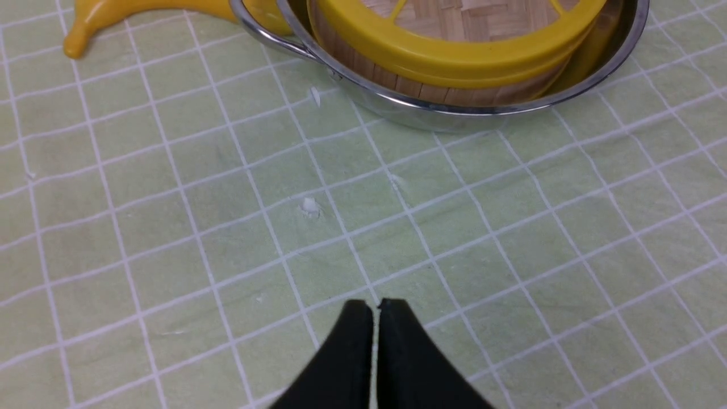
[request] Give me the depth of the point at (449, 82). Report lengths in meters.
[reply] 0.323 meters
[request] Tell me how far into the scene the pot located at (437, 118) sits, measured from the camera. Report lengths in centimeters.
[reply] 33.6 centimeters
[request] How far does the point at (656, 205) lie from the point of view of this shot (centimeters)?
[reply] 36.9 centimeters
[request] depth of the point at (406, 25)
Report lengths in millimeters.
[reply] 315 millimeters
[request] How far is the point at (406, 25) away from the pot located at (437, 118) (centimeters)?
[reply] 6.1 centimeters
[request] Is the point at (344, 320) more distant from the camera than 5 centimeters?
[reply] Yep
